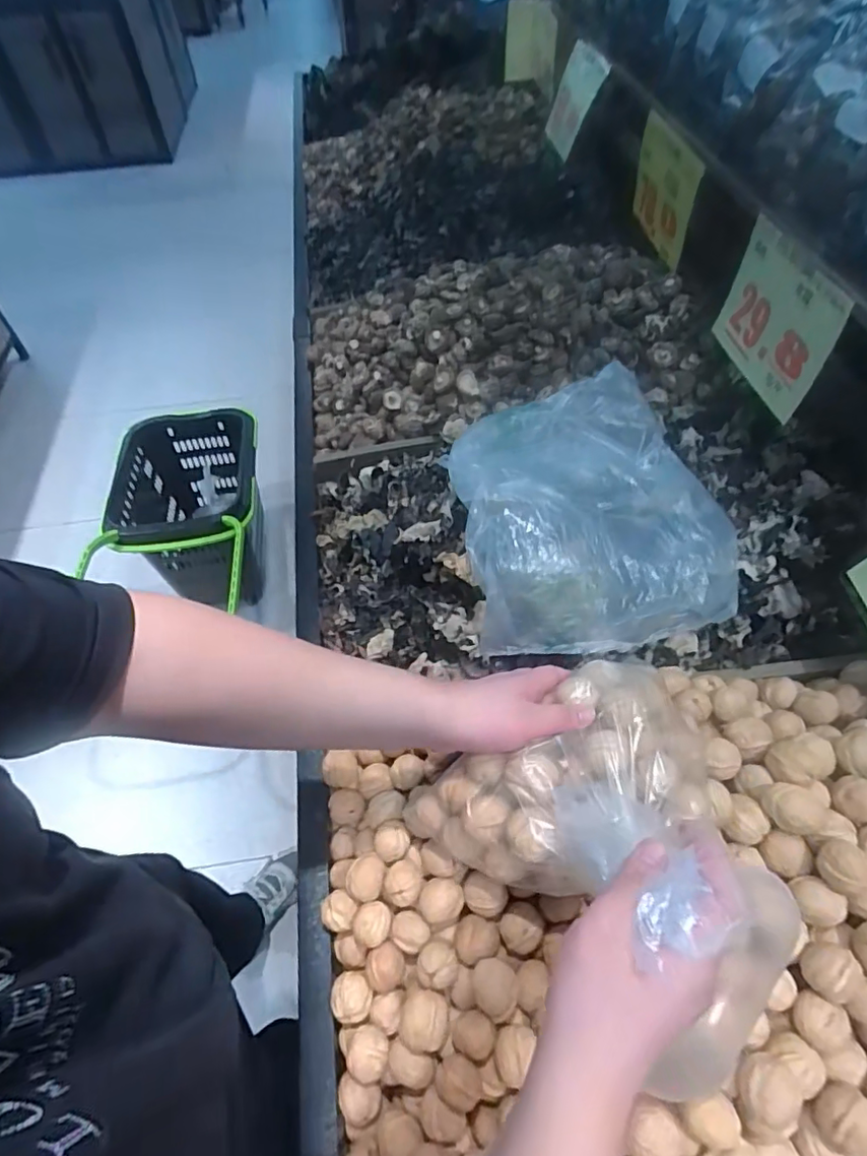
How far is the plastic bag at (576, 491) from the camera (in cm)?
58.7
